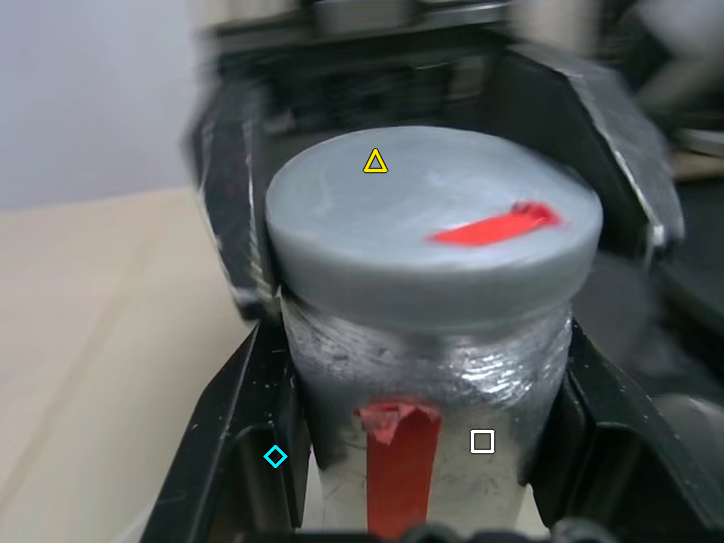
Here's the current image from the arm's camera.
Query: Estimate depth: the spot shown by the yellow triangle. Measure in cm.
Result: 7 cm
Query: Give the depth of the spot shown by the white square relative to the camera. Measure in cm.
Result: 6 cm
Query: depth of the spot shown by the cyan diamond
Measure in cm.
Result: 6 cm
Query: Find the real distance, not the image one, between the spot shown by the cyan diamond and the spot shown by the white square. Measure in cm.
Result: 3 cm
